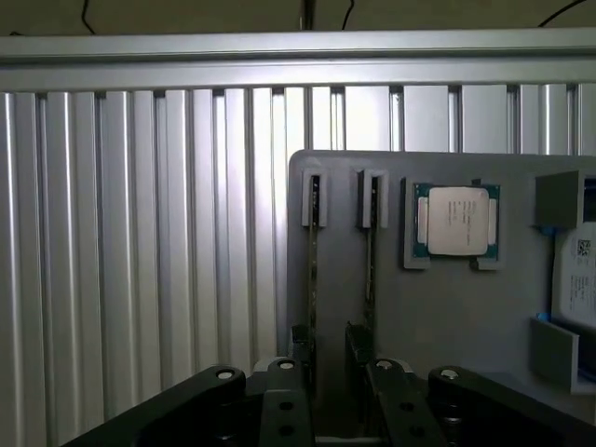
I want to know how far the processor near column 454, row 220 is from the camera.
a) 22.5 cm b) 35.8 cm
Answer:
a) 22.5 cm
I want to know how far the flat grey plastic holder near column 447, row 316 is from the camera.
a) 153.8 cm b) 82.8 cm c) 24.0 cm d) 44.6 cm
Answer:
c) 24.0 cm
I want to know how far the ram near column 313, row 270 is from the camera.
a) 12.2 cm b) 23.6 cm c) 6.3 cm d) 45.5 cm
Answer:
b) 23.6 cm
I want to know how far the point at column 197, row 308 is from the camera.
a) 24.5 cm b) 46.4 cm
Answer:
a) 24.5 cm
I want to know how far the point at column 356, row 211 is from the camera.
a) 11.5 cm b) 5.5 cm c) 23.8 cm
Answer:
c) 23.8 cm
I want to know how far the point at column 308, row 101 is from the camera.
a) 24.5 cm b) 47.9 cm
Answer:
a) 24.5 cm
